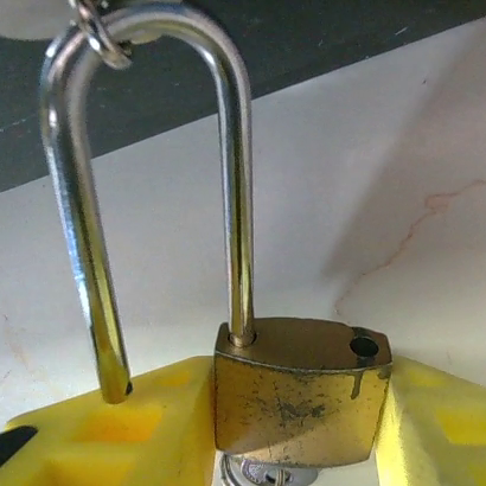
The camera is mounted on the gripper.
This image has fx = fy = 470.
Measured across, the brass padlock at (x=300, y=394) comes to 0.029m.
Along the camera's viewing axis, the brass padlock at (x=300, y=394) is 0.077m out.
